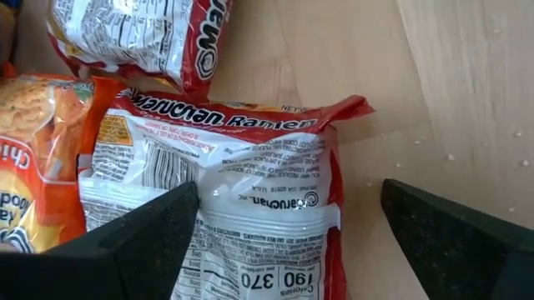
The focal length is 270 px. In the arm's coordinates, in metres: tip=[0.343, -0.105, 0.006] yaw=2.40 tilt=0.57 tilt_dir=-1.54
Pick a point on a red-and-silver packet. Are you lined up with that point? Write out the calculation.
Red-and-silver packet: pixel (249, 183)
Spot straight below the gripper: (293, 196)
Error right in the picture ≈ -0.010 m
Error up in the picture ≈ 0.005 m
Picture right, in the arm's axes = (cos(yaw), sin(yaw)) = (cos(2.40), sin(2.40)) = (-0.737, 0.675)
Picture up, in the arm's axes = (-sin(yaw), cos(yaw)) = (-0.675, -0.737)
Move = error right × picture right + error up × picture up = -0.010 × (-0.737, 0.675) + 0.005 × (-0.675, -0.737) = (0.004, -0.010) m
New position = tip + move = (0.343, -0.105) + (0.004, -0.010) = (0.347, -0.115) m
Length of the move = √(0.004² + (-0.010)²) = 0.011 m
Lined up (within 0.02 m)? 0.011 < 0.02, so yes
